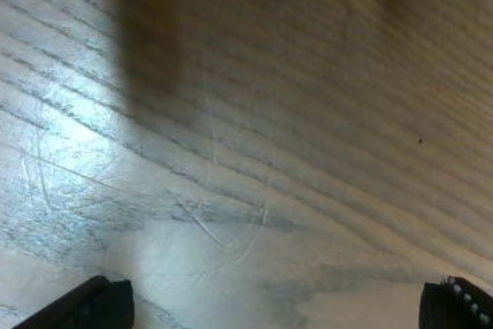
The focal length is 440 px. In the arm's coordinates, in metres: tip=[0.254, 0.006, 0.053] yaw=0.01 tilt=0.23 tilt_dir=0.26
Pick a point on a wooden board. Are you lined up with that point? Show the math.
Wooden board: at (281, 109)
Where the gripper would land: (236, 172)
Offset right in the picture ≈ 0.016 m
Offset up in the picture ≈ 0.023 m
Picture right, in the arm's axes = (cos(yaw), sin(yaw)) = (cos(0.01), sin(0.01)) = (1.000, 0.010)
Picture up, in the arm's axes = (-sin(yaw), cos(yaw)) = (-0.010, 1.000)
Move = offset right × picture right + offset up × picture up = 0.016 × (1.000, 0.010) + 0.023 × (-0.010, 1.000) = (0.016, 0.023) m
New position = tip + move = (0.254, 0.006) + (0.016, 0.023) = (0.270, 0.029) m
Distance to move = √(0.016² + 0.023²) = 0.028 m
Lined up (within 0.02 m)? 0.028 ≥ 0.02, so no
